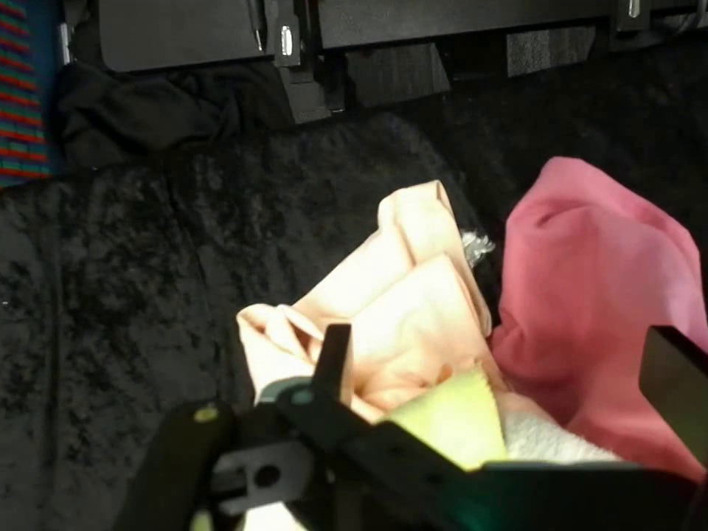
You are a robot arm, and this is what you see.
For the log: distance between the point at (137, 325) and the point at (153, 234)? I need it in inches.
2.5 inches.
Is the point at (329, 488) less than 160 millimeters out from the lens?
Yep.
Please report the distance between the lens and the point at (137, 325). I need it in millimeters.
379 millimeters.
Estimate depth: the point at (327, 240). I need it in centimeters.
33.6 centimeters.
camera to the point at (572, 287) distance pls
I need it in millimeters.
263 millimeters.
